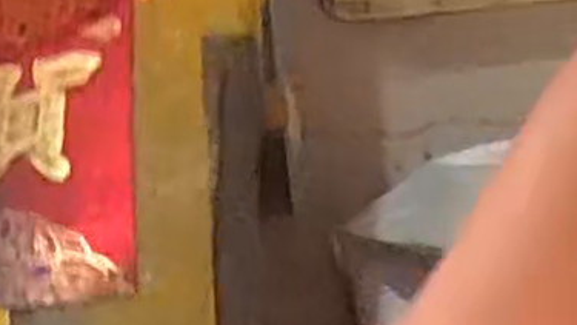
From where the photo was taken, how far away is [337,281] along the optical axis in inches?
39.68

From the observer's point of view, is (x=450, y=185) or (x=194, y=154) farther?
(x=450, y=185)

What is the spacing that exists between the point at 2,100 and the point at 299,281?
0.58 metres

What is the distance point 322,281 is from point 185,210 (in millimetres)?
612

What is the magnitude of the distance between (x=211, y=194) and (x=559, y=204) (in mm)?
145

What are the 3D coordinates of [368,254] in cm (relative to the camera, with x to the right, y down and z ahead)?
(7.3, 8.4, 101.2)

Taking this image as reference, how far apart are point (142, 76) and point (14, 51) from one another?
0.06m

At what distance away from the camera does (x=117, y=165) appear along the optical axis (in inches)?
16.67

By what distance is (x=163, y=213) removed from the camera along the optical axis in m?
0.41

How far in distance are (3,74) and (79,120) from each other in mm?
43

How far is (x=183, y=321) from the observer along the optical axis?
376mm

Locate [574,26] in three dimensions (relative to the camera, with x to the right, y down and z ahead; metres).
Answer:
(0.345, -0.164, 1.322)

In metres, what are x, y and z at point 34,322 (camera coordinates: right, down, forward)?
(-0.083, 0.053, 0.382)

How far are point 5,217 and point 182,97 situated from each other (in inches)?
3.16

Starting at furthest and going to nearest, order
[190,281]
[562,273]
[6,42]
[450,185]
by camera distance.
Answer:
[450,185] → [6,42] → [190,281] → [562,273]

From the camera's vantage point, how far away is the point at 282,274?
0.99 meters

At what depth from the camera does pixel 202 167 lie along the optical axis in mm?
418

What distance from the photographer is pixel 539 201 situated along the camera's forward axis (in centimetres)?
31.0

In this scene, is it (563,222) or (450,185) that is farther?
(450,185)

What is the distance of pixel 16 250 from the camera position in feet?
1.32

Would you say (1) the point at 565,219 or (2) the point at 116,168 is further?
(2) the point at 116,168

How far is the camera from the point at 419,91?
4.314 ft

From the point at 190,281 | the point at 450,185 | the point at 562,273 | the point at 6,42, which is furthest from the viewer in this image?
the point at 450,185
